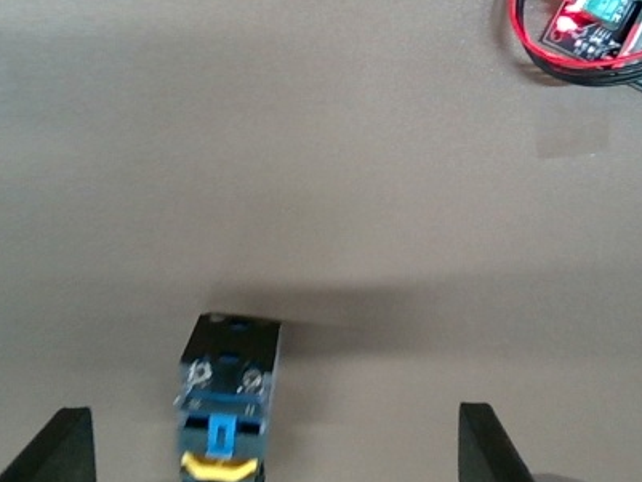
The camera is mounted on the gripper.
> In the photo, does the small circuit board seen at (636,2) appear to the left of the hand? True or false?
false
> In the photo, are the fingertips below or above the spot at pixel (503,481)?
above
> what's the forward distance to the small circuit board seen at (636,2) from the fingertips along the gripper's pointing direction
about 1.3in
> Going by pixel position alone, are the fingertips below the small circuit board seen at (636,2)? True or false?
true
